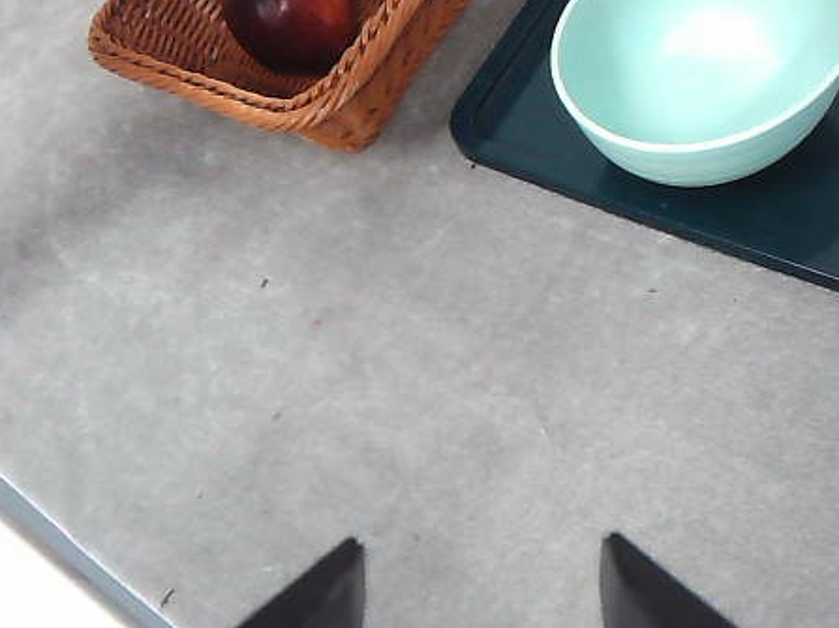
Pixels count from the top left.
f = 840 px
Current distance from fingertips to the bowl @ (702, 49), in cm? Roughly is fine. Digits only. 33
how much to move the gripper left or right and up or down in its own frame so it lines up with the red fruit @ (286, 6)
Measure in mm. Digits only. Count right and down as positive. [-97, -84]
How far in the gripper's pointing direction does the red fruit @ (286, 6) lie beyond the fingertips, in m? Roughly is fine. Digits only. 0.36
